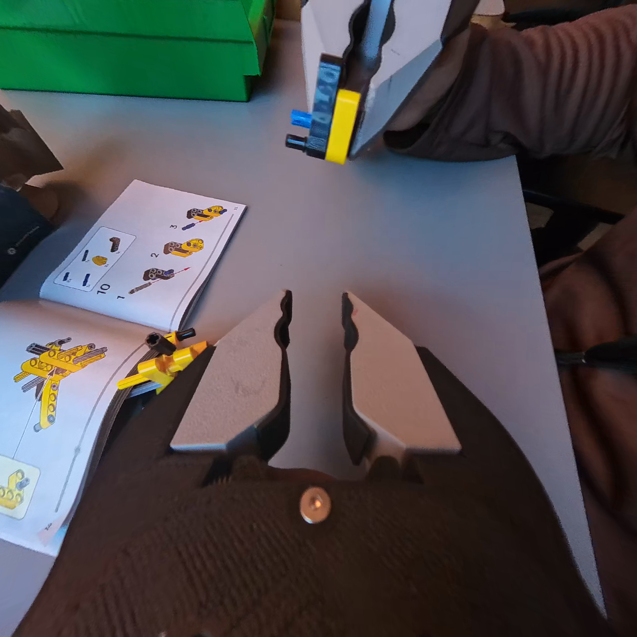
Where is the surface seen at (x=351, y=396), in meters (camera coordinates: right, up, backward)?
(0.009, -0.022, -0.076)

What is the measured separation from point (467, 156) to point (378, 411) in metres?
0.28

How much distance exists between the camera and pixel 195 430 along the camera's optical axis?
6.7 centimetres

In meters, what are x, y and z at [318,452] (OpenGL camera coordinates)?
(0.000, -0.075, -0.150)

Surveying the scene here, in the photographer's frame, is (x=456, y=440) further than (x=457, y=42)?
No

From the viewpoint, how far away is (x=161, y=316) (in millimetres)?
175

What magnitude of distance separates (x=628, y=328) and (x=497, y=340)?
84 millimetres

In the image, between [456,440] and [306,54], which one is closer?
[456,440]

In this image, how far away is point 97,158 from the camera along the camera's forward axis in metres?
0.24

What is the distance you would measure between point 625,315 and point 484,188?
0.468 ft

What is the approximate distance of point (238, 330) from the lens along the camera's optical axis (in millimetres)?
102

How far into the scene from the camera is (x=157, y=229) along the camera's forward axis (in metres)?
0.21

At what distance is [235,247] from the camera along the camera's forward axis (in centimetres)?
20.8

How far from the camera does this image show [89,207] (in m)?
0.22

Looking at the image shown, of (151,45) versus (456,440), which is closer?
(456,440)

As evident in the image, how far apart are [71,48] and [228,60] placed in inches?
5.69

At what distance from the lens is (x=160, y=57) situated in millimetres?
251

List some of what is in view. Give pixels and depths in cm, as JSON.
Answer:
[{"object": "small yellow-and-black assembly", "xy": [327, 118], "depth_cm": 10.2}, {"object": "grey table", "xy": [396, 248], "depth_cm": 21.2}, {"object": "partly built yellow assembly", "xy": [165, 362], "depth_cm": 13.7}, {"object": "blue pin", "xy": [300, 117], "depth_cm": 10.4}, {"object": "open instruction booklet", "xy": [144, 255], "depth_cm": 19.8}, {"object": "black pin", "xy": [295, 142], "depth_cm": 10.8}]
